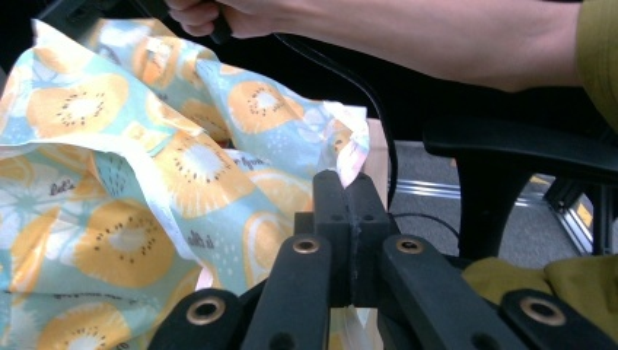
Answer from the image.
What distance is the point at (x=386, y=143) from the camera at (m)? Roughly is fine. Reply in plain English.
The point at (x=386, y=143) sits about 0.5 meters away.
Determine whether the point at (x=397, y=255) is positioned farther from the camera than the point at (x=573, y=231). (yes/no)
no
Which sits in front relative to the camera, the point at (x=315, y=241) or the point at (x=416, y=199)? Reply in plain English.
The point at (x=315, y=241) is closest.
In this picture, how far from the camera is the point at (x=541, y=231) (m)? Roughly is fine. Reply in plain English.
It's roughly 1.2 meters from the lens.
Range to the point at (x=544, y=220) (m)? Roughly is fine. Reply in plain English.
Its depth is about 1.3 meters.
